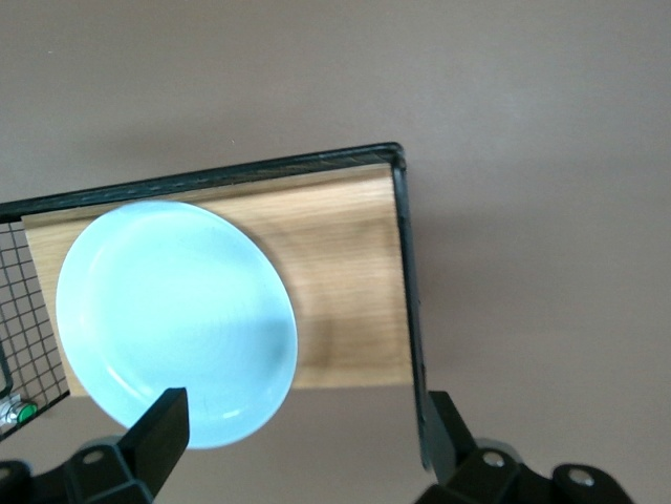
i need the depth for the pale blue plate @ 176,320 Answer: The pale blue plate @ 176,320 sits about 30.2cm away.
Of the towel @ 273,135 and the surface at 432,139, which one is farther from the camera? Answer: I don't see the towel anywhere in the frame.
